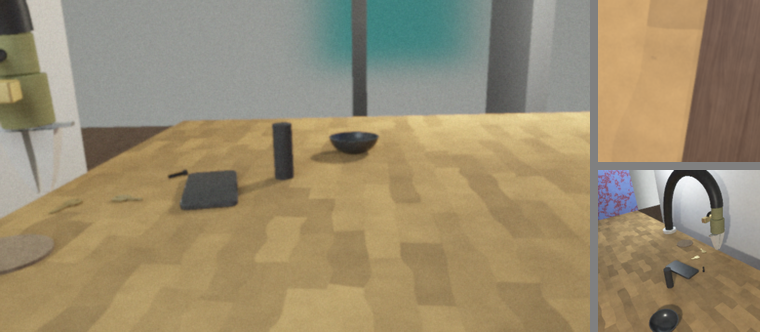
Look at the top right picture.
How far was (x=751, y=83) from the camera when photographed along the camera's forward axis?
863 millimetres

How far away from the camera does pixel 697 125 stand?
2.838ft

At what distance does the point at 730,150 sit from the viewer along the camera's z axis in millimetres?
863

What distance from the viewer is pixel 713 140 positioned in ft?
2.835

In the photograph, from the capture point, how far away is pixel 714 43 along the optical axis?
86.6 cm

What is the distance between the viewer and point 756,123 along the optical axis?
0.862m
